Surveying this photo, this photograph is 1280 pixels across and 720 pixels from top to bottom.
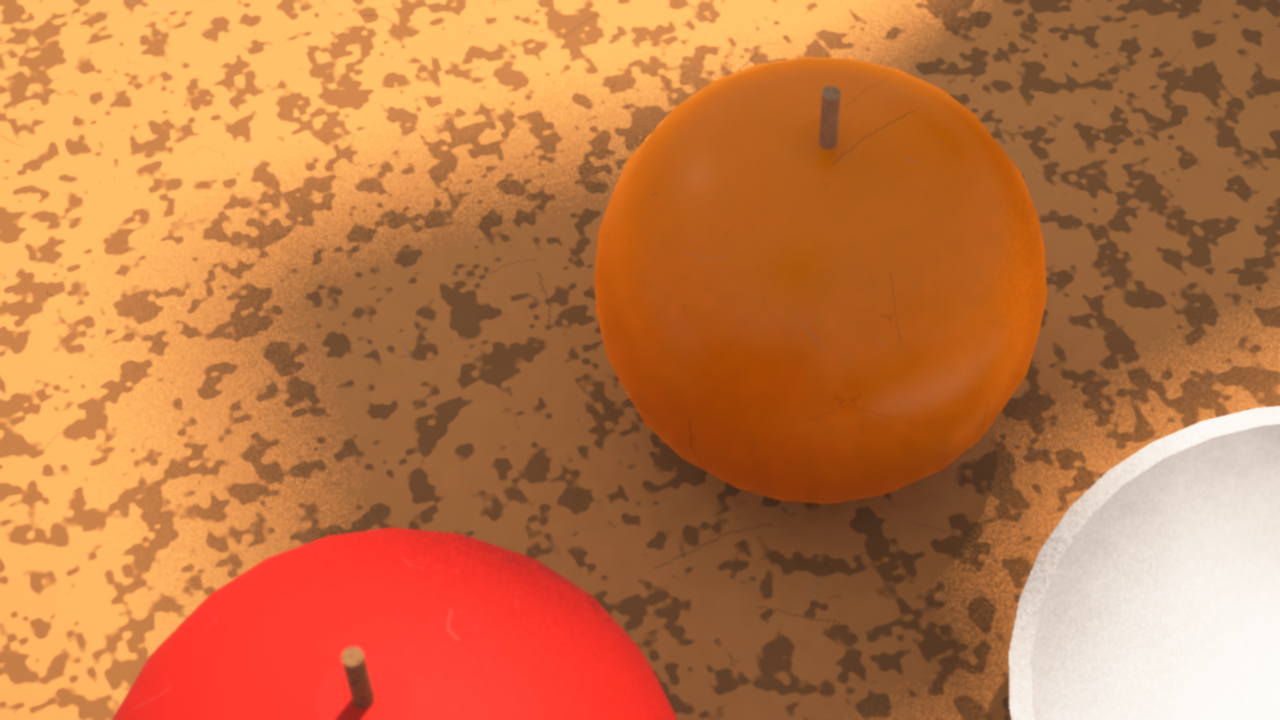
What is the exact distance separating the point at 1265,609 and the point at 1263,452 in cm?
2.4

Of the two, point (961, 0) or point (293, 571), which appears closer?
point (293, 571)

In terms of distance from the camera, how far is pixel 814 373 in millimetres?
306

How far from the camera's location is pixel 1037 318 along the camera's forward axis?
1.065 ft

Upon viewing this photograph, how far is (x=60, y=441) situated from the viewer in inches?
14.17

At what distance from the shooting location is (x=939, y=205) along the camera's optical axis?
30.9 cm

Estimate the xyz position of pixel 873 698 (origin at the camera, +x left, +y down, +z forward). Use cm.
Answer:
(-3.4, 5.0, 33.0)

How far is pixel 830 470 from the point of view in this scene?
1.042ft

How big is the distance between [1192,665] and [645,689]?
0.10 m

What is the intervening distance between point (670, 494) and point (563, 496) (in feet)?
0.06

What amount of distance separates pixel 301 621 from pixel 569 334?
0.12 m

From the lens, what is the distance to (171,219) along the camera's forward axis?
387 millimetres

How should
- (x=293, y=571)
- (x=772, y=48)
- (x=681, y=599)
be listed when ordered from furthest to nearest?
(x=772, y=48)
(x=681, y=599)
(x=293, y=571)

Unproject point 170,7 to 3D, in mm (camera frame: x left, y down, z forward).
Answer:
(87, -66, 417)

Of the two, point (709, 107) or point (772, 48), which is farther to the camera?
point (772, 48)

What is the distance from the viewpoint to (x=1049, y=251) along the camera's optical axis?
0.38 m

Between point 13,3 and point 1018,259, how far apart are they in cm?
20.5

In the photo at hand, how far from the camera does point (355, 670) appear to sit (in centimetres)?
24.6

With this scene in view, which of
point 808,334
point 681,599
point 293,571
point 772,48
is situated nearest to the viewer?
point 293,571

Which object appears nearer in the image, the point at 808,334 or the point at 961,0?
the point at 808,334

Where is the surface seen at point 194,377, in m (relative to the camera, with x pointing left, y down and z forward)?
(0.073, 0.003, 0.367)

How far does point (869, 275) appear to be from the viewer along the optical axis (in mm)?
304

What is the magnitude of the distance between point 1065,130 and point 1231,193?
3.1cm
